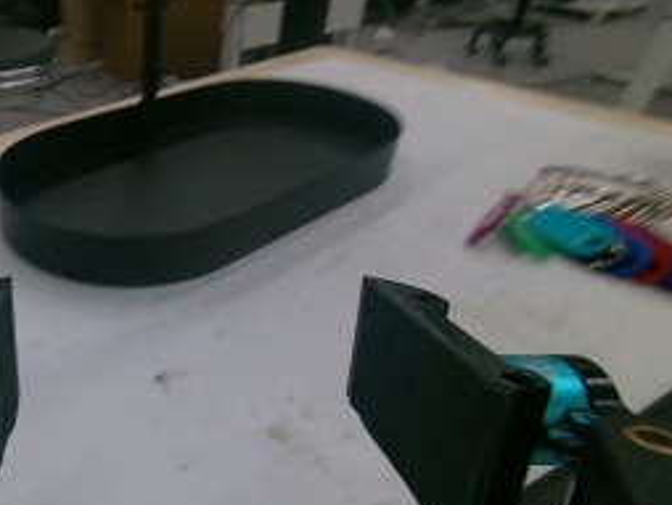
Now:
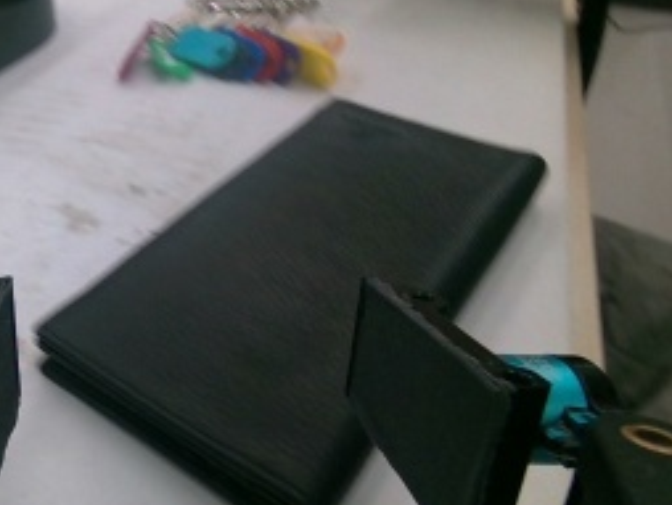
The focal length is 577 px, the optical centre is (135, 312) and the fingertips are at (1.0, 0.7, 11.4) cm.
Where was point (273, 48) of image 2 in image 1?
[661, 252]
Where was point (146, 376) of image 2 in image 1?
out of view
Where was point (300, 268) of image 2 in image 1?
out of view
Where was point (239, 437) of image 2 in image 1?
out of view
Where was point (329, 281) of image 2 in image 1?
out of view
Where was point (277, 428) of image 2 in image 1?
out of view
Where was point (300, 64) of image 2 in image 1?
out of view
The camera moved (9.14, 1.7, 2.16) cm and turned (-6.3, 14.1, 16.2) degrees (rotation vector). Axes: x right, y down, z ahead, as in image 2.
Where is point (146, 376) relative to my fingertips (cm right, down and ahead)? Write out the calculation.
Match in image 1: out of view, so can't triangulate
Depth by eye ≈ 15.5 cm
Right of the camera = (x − centre x) × depth / focal length = (146 − 135) × 15.5 / 577 = 0.3 cm
Down from the camera = (y − centre y) × depth / focal length = (376 − 312) × 15.5 / 577 = 1.7 cm
Offset = (right, down, depth) − fingertips = (0.3, 1.7, 15.5) − (1.0, 0.7, 11.4) = (-0.7, 1.0, 4.1) cm
Between the fingers? no
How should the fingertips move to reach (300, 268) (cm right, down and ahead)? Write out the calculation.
Match in image 1: out of view, so can't triangulate
Depth by eye ≈ 18.2 cm
Right of the camera = (x − centre x) × depth / focal length = (300 − 135) × 18.2 / 577 = 5.2 cm
Down from the camera = (y − centre y) × depth / focal length = (268 − 312) × 18.2 / 577 = -1.4 cm
Offset = (right, down, depth) − fingertips = (5.2, -1.4, 18.2) − (1.0, 0.7, 11.4) = (4.2, -2.1, 6.8) cm
Between the fingers? no
